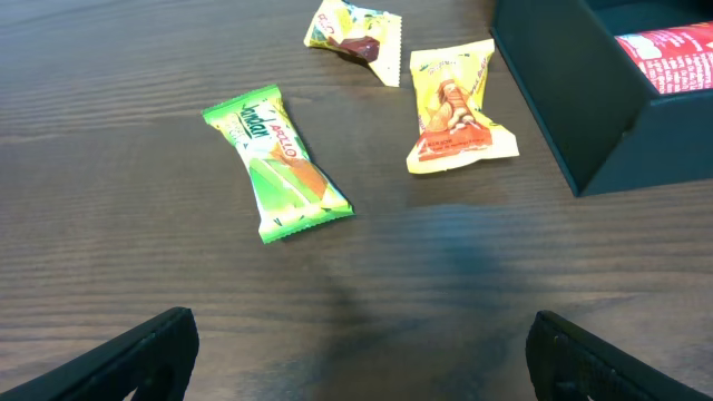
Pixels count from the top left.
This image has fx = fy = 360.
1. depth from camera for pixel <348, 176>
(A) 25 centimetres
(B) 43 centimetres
A
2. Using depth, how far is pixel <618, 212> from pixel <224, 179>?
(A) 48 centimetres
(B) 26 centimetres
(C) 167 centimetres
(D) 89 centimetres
B
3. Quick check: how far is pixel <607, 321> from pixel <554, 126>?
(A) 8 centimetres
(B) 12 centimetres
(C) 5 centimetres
B
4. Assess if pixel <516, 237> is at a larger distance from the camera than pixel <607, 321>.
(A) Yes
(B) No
A
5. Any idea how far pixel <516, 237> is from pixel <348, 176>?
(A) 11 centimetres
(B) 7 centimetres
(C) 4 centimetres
A
